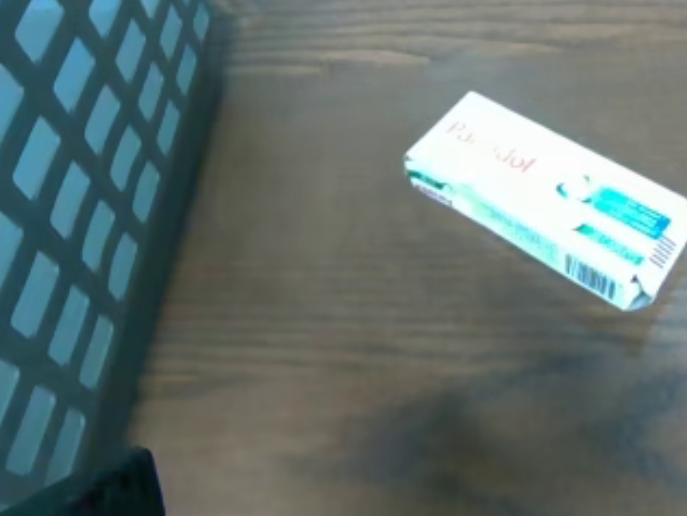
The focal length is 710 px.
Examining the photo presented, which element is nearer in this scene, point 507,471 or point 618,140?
point 507,471

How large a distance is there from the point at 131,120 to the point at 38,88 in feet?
0.204

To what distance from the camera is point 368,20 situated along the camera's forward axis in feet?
1.376

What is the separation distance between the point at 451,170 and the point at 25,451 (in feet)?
0.634

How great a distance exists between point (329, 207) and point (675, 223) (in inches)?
6.50

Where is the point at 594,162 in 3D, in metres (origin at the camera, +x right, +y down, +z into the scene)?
(0.111, -0.043, 0.299)

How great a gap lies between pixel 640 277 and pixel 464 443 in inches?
3.83

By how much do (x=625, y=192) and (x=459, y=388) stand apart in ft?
0.359

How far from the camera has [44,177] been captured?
0.248 meters

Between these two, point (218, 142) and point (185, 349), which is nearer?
point (185, 349)

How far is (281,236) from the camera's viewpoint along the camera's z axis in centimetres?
35.5

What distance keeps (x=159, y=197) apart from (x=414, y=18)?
0.183m

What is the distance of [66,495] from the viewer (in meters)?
0.084

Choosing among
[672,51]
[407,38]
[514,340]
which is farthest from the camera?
[407,38]

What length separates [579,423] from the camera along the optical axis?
0.273m

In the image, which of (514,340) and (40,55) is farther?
(514,340)

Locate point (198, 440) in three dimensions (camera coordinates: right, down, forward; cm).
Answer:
(-5.8, 7.6, 31.3)

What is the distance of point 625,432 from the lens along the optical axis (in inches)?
10.48

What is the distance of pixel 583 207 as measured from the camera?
29.0cm

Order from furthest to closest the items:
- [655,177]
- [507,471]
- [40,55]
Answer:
1. [655,177]
2. [507,471]
3. [40,55]

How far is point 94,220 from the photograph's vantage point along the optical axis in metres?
0.280

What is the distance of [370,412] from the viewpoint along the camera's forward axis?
0.299 metres

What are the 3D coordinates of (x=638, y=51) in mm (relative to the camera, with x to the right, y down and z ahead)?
(160, -113, 360)
